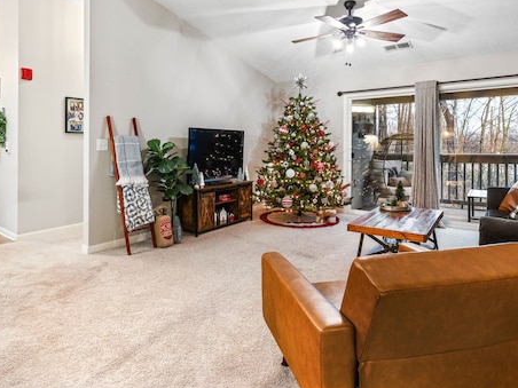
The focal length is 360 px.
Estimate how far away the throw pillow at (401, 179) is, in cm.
574.2
